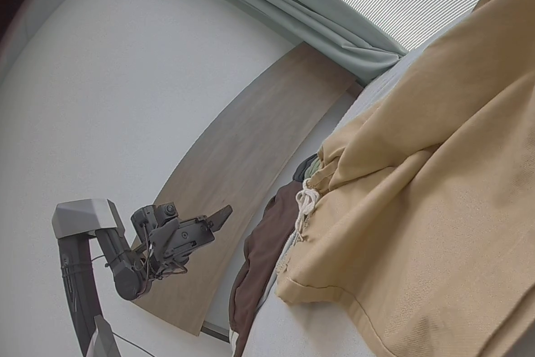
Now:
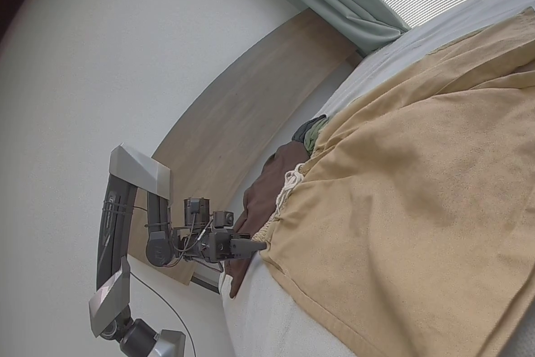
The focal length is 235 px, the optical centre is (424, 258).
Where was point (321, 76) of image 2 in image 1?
[323, 109]
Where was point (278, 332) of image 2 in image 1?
out of view
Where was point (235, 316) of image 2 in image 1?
out of view
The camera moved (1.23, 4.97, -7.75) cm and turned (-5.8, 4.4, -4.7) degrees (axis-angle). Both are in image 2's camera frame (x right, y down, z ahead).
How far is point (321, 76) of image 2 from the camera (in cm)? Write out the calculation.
Match in image 1: (323, 109)
Lens distortion: too large to triangulate
Depth by eye: about 97.3 cm
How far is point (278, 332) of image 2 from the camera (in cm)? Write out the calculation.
Match in image 1: out of view, so can't triangulate
Depth by eye: about 22.9 cm
